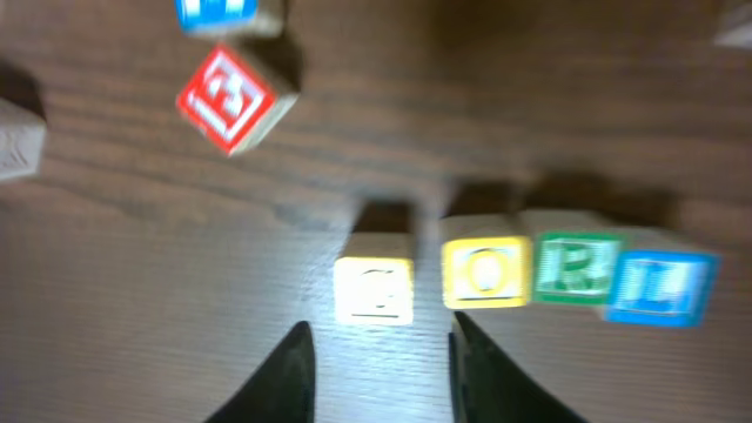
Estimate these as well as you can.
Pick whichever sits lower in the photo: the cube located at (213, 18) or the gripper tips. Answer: The gripper tips are lower in the photo.
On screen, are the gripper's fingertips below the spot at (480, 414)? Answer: No.
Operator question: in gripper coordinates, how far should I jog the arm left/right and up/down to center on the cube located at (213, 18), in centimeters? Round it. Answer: It's 6 cm left and 8 cm up.
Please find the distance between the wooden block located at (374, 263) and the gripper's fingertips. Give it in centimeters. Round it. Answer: Estimated at 6 cm.
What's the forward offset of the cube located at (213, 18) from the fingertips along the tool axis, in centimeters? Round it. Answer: Looks like 8 cm.
